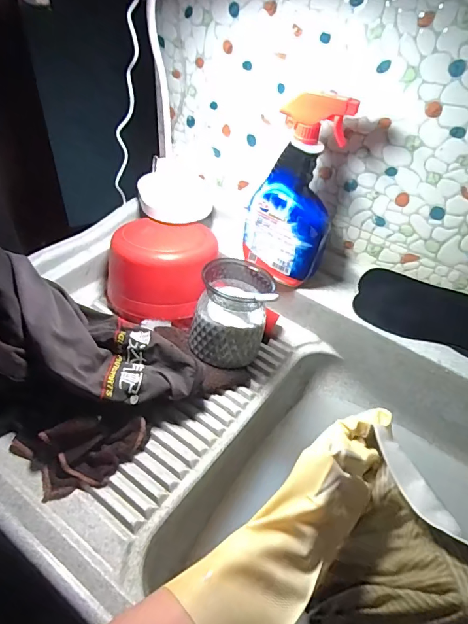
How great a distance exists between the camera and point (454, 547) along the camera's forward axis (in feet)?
1.19

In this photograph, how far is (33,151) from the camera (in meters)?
1.19

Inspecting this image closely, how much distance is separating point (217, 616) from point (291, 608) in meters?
0.07

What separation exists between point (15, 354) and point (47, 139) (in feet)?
3.12

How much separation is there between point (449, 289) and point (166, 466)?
45.4cm

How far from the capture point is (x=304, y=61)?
0.54 meters

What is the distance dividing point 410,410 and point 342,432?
0.726 feet

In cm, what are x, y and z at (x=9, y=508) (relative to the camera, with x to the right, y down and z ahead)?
(-21.6, 18.9, 40.2)

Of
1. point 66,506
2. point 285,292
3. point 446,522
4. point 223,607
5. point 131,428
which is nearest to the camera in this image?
point 223,607

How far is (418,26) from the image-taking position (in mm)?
452

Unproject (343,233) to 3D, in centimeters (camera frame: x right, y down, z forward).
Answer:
(17.1, -12.2, 65.3)

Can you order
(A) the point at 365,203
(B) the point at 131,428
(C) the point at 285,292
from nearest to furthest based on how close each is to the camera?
(B) the point at 131,428 < (A) the point at 365,203 < (C) the point at 285,292

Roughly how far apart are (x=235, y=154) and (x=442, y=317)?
0.41 metres

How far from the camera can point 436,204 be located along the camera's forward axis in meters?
0.54

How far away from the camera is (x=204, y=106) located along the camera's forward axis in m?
0.67

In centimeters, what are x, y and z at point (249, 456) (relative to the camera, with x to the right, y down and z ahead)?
(2.2, 21.0, 60.6)

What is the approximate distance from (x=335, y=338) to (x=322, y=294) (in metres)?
0.07

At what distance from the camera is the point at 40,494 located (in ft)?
1.43

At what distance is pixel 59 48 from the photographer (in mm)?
1489

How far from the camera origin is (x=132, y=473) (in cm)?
46.9

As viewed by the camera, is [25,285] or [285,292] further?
[285,292]

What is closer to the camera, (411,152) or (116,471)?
(116,471)
